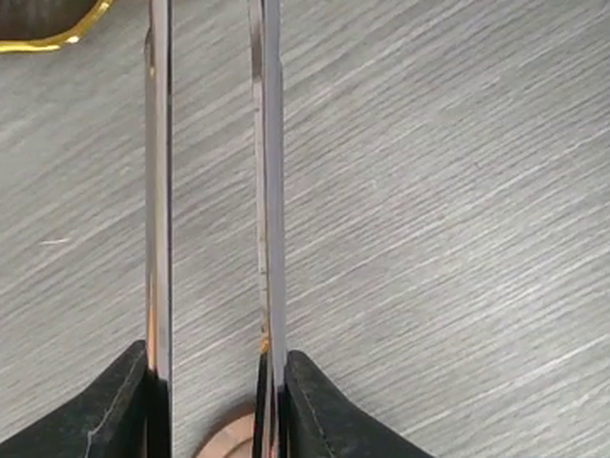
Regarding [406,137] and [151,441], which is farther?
[406,137]

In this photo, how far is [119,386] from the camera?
11.0 centimetres

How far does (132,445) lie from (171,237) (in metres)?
0.17

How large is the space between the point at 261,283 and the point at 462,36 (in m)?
0.12

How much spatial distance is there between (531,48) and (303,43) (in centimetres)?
8.5

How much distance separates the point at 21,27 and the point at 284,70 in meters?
0.10

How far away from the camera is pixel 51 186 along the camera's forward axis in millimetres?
267

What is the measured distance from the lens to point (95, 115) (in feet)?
0.87

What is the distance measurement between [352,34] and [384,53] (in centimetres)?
1.4

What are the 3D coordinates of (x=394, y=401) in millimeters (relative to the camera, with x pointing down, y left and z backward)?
(69, -36, -266)

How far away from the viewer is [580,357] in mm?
264

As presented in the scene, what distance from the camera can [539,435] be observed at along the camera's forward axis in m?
0.27

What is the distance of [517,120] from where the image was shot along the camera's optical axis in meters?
0.26

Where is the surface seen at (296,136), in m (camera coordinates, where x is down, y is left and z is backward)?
(-0.036, 0.004, -0.264)

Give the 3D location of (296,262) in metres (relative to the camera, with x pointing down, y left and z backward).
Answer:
(0.014, 0.004, -0.266)

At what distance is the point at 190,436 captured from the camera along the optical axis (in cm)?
26.9

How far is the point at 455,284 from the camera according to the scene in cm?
26.4

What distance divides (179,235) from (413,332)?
10.1 cm

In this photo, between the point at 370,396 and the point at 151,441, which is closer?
the point at 151,441

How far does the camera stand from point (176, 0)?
26.3 centimetres

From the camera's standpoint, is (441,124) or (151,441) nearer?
(151,441)
